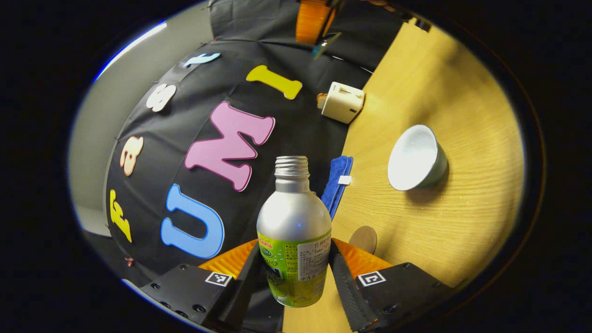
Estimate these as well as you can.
I want to know how far pixel (418, 182) is from the camera. approx. 111 millimetres
I want to know how far pixel (240, 187) is from the camera. approx. 562 millimetres
I want to know how far pixel (210, 92) is from the camera. approx. 602 millimetres
